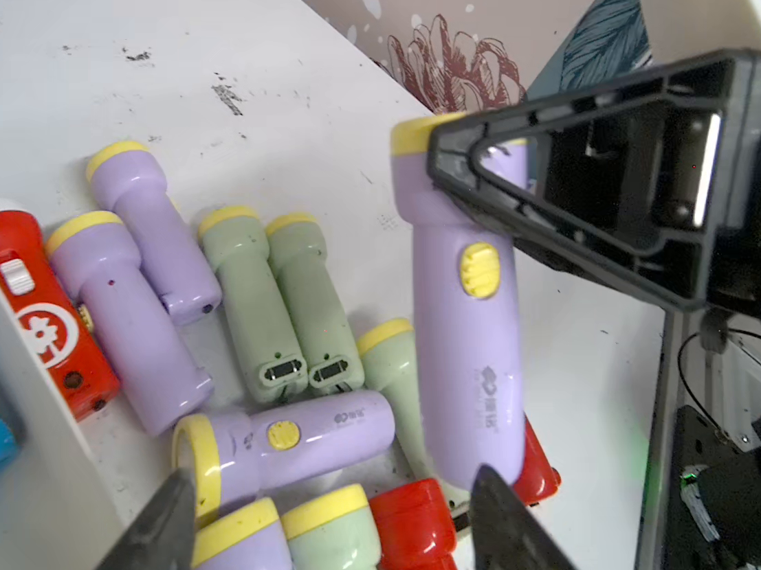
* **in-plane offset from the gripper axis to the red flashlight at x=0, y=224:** 0.170 m to the left; 0.021 m down
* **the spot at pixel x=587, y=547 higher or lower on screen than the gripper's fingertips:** lower
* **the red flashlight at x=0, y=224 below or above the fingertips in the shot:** above
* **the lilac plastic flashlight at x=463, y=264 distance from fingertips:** 0.077 m
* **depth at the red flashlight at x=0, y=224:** 0.239 m
